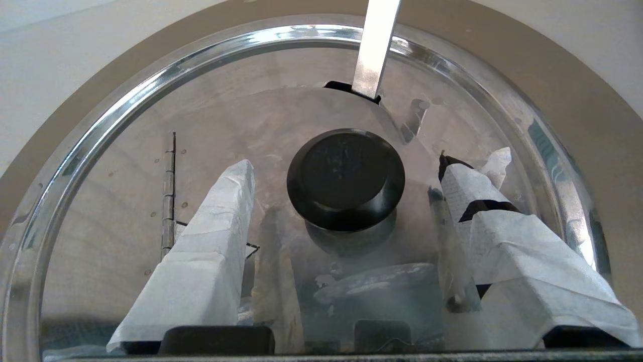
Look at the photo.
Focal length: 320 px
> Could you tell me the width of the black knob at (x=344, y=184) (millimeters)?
About 45 millimeters.
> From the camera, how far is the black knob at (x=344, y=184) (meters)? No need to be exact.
About 0.12 meters.
